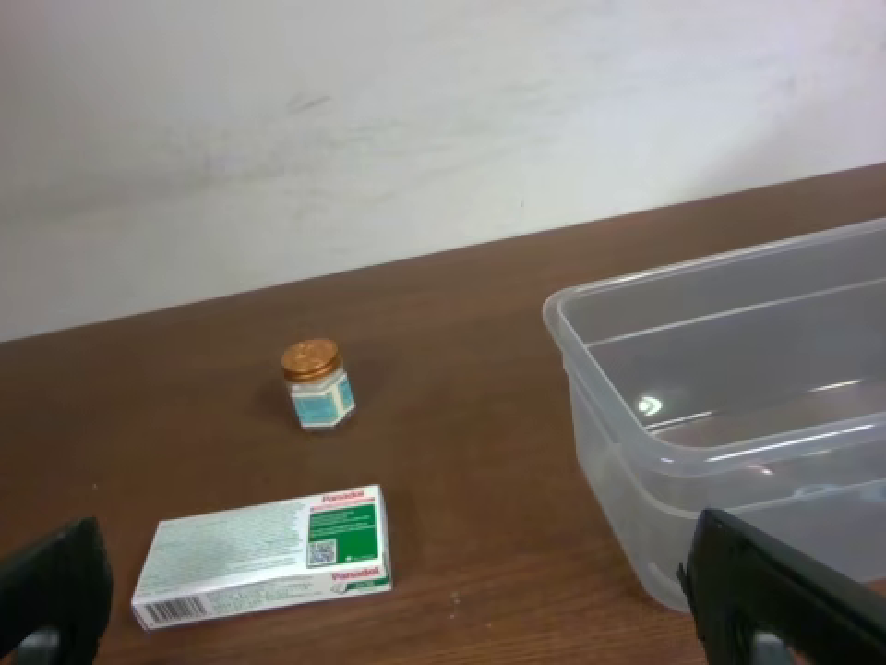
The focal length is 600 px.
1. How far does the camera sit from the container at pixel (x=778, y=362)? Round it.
Approximately 32 cm.
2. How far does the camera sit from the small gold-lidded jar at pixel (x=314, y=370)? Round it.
Approximately 39 cm.
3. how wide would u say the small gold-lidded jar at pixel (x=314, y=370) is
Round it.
Approximately 4 cm.
